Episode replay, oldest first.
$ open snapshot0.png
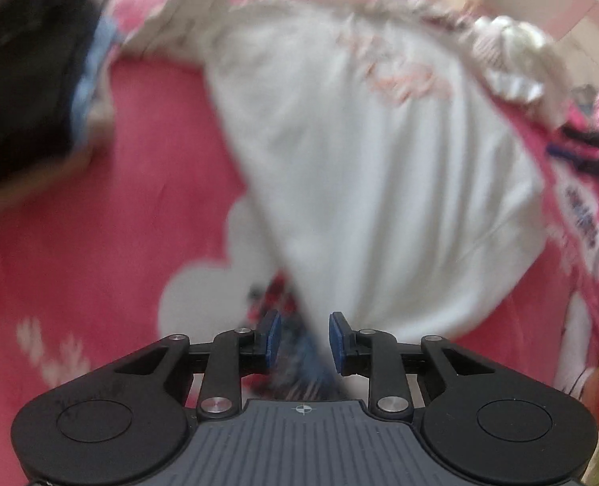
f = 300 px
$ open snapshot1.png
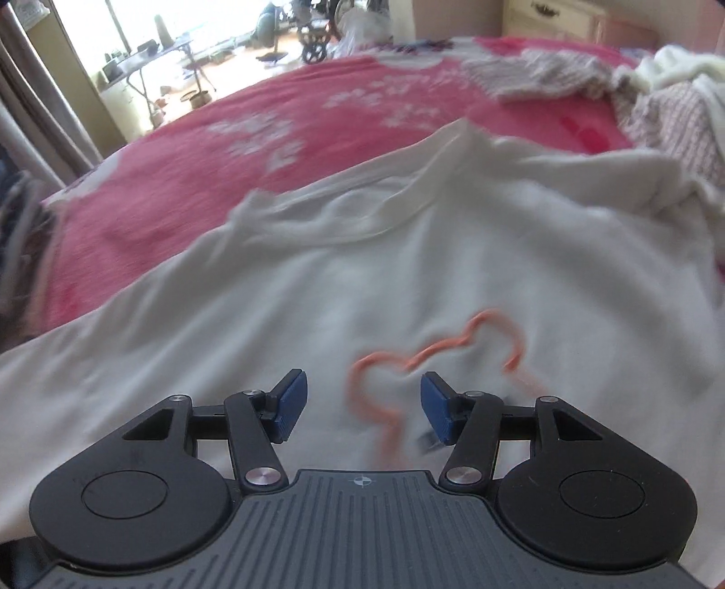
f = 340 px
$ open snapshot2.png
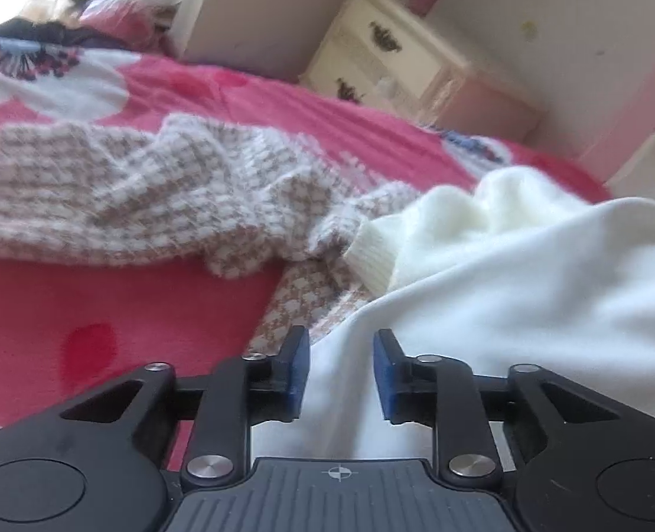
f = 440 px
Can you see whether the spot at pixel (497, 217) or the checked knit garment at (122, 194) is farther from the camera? spot at pixel (497, 217)
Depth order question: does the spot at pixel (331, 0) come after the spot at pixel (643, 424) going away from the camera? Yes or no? Yes.
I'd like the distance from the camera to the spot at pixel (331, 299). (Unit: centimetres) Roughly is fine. 26
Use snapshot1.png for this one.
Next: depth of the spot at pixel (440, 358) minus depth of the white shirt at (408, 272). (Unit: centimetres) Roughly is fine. -4
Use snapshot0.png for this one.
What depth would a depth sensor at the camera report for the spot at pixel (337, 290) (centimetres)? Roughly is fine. 18
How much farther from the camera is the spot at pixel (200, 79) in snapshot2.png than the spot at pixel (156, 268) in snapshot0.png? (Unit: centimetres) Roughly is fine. 22
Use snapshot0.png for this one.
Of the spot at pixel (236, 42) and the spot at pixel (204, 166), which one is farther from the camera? spot at pixel (236, 42)
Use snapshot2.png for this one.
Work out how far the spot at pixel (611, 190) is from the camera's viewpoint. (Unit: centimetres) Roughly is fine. 84
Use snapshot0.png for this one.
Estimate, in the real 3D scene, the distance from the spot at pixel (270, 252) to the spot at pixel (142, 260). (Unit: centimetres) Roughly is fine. 9
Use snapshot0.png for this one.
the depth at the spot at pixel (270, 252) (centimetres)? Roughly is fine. 20
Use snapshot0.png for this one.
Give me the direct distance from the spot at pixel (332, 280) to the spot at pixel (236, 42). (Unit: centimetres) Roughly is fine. 26
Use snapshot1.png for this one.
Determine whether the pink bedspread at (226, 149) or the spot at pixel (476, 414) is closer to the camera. spot at pixel (476, 414)
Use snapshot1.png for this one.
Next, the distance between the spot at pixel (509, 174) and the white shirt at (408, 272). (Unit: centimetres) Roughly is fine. 14
